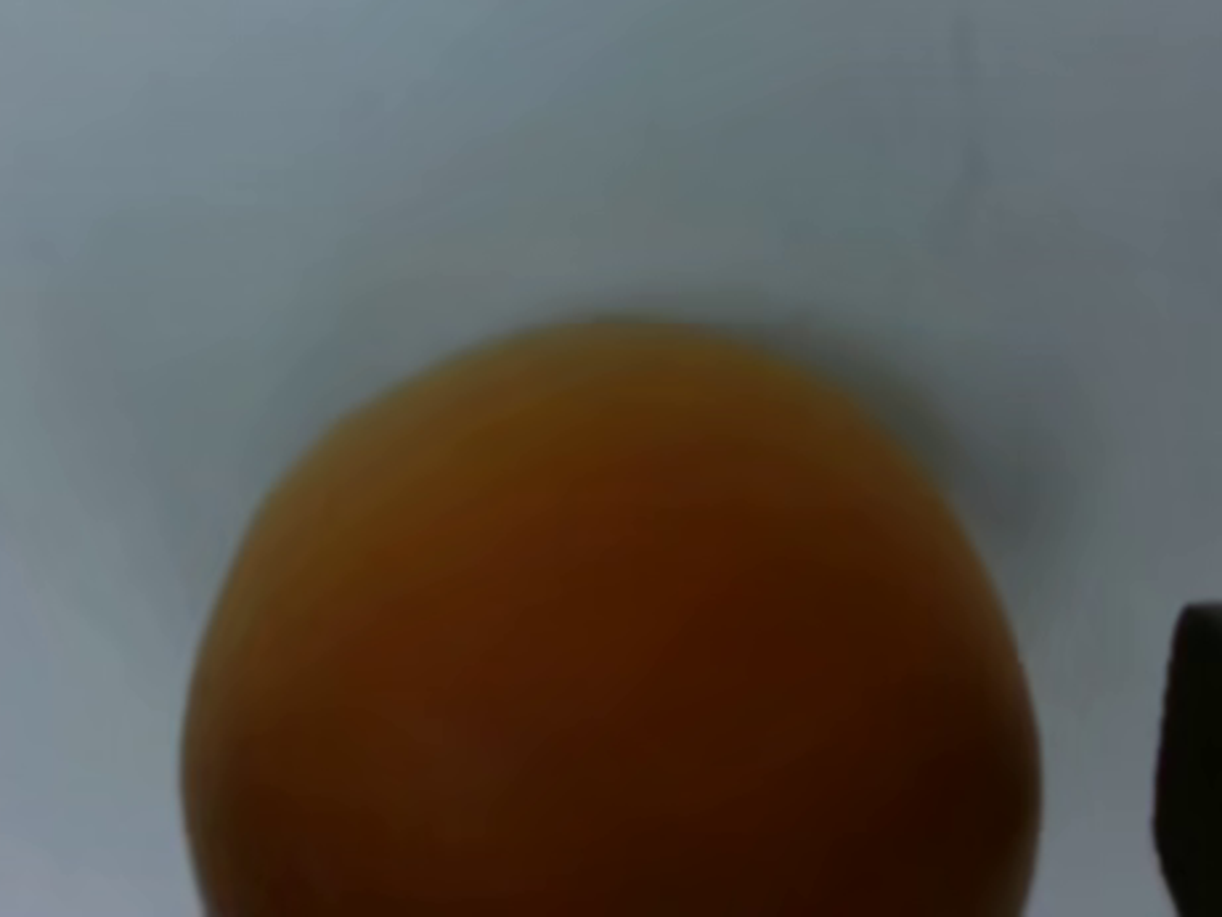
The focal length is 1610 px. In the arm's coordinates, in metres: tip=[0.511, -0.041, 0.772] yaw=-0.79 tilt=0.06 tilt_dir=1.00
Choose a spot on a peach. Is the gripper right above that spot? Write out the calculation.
Peach: pixel (611, 626)
Where the gripper would land: (547, 671)
Offset right in the image ≈ 0.005 m
Offset up in the image ≈ 0.002 m
Image right, in the arm's axes = (cos(yaw), sin(yaw)) = (cos(-0.79), sin(-0.79)) = (0.704, -0.710)
Image up, in the arm's axes = (-sin(yaw), cos(yaw)) = (0.710, 0.704)
Move = offset right · image right + offset up · image up = 0.005 · (0.704, -0.710) + 0.002 · (0.710, 0.704) = (0.005, -0.002) m
Goal = tip + move = (0.511, -0.041) + (0.005, -0.002) = (0.516, -0.043) m
Length of the move = √(0.005² + (-0.002)²) = 0.005 m
Lined up (within 0.02 m)? 0.005 < 0.02, so yes
